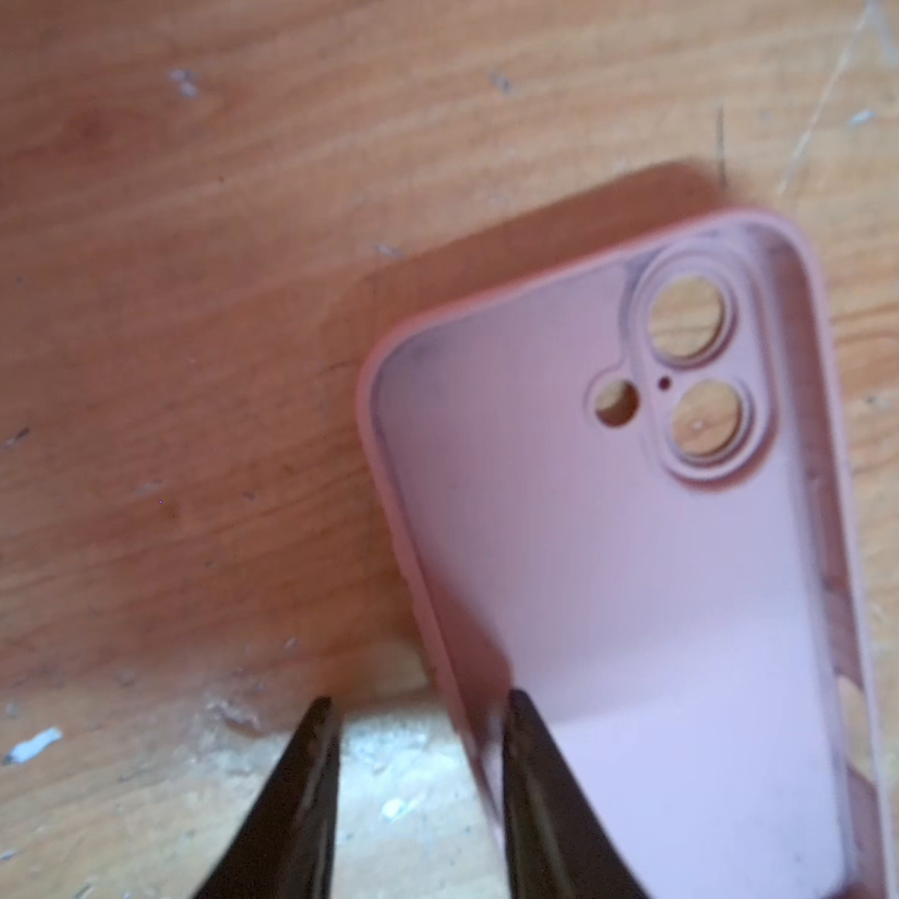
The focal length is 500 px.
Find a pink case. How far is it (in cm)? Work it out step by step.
Pixel: (631, 582)
Endpoints: (415, 605), (856, 547)
Size in the image = sqrt((856 - 415)^2 + (605 - 547)^2) = 445 px
True size: about 8.5 cm
Depth = focal length * true size / size in the image = 500 * 8.5 / 445 = 9.6 cm
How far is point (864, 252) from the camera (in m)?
0.090
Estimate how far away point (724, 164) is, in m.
0.085
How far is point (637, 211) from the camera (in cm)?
8.5
